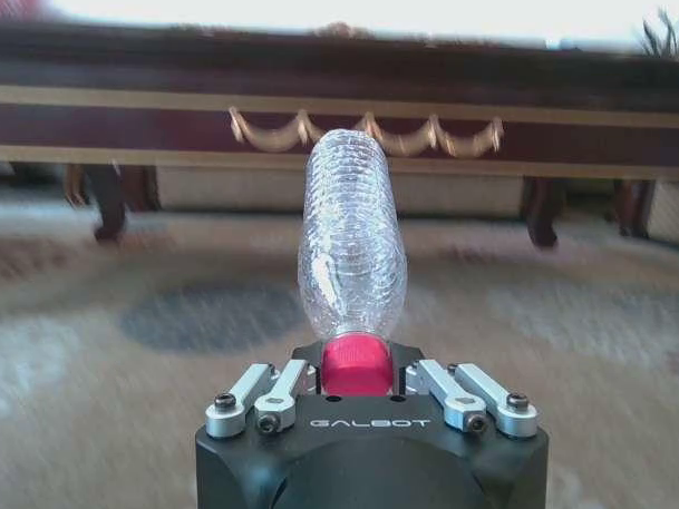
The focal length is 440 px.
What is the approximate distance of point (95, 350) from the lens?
70.9 cm

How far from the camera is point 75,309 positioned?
86.4 centimetres

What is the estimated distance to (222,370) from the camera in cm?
66.7

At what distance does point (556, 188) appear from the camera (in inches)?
58.53

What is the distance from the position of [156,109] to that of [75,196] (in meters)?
1.59

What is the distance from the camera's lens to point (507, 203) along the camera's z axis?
6.470ft

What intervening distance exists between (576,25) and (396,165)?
2.64 metres

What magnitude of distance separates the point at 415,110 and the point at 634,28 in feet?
9.27

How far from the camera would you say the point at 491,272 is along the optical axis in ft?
4.04

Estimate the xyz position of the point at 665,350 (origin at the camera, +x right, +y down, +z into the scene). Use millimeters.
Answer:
(586, 173, 785)

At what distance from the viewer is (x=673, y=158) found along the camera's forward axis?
0.77m

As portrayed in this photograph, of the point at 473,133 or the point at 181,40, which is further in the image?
the point at 473,133

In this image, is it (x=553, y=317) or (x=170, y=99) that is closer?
(x=170, y=99)

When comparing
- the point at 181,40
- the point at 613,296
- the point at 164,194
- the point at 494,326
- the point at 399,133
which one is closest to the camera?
the point at 181,40

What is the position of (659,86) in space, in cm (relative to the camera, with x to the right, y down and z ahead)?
(53.4, -28.2, 73.1)

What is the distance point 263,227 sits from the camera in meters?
1.72

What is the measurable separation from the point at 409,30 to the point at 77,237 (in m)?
2.09
